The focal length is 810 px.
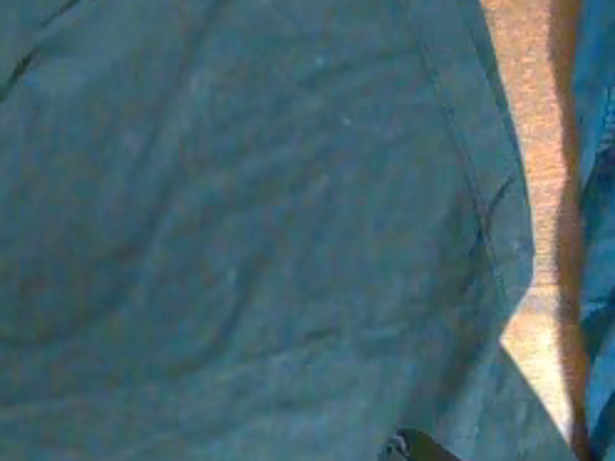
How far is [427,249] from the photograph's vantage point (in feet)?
1.386

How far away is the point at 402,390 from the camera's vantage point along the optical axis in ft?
1.404

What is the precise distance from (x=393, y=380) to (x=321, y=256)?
0.072 metres

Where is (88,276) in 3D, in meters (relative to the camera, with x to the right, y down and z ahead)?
(-0.126, 0.027, 0.452)

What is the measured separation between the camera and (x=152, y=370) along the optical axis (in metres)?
0.449

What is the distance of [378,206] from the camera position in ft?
1.397

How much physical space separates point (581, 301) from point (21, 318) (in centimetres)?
30.0

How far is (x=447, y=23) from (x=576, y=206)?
109 millimetres

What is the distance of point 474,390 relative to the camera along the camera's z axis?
416 millimetres

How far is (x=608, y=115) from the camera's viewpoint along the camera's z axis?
39.7 cm

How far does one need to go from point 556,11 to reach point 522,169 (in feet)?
0.258

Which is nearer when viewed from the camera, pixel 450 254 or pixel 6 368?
pixel 450 254

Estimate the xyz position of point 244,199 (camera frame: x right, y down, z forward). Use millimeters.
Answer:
(-35, -17, 436)

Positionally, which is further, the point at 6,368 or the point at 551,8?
the point at 6,368

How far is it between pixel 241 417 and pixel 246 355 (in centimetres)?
3.4

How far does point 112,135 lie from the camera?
0.446 meters

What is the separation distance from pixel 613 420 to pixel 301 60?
227 millimetres

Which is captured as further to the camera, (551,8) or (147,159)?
(147,159)

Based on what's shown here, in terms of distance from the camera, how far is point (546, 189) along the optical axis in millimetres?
414

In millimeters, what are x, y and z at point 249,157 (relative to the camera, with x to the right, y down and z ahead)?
(-33, -40, 435)

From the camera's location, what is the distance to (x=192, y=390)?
1.464 feet
